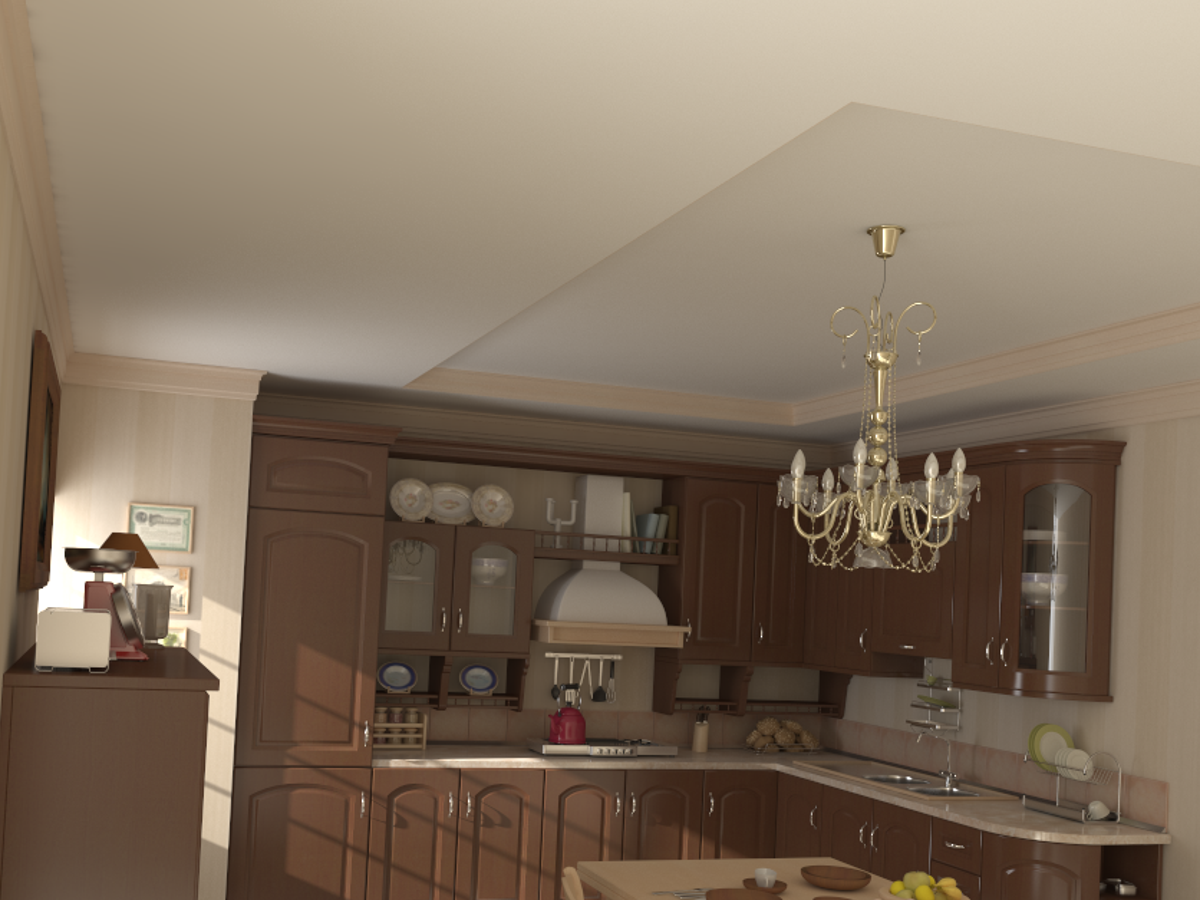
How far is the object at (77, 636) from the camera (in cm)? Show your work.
Endpoints: (35, 638), (110, 638)
Physical span ≈ 19.6 cm
Apparent span = 110 - 35 = 75 px
Focal length ≈ 1270 px
Distance = focal length · physical span / apparent span = 1270 · 19.6 / 75 = 331.9 cm
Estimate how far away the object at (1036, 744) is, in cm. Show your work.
Endpoints: (1046, 724), (1046, 773)
Physical span ≈ 19.8 cm
Apparent span = 773 - 724 = 49 px
Distance = focal length · physical span / apparent span = 1270 · 19.8 / 49 = 513.2 cm
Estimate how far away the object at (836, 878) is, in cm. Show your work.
Endpoints: (801, 875), (870, 881)
Physical span ≈ 20.4 cm
Apparent span = √((870 - 801)² + (881 - 875)²) = 69 px
Distance = focal length · physical span / apparent span = 1270 · 20.4 / 69 = 375.5 cm
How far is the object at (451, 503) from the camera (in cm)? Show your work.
Endpoints: (428, 514), (473, 514)
Physical span ≈ 21.9 cm
Apparent span = 473 - 428 = 45 px
Distance = focal length · physical span / apparent span = 1270 · 21.9 / 45 = 618.1 cm
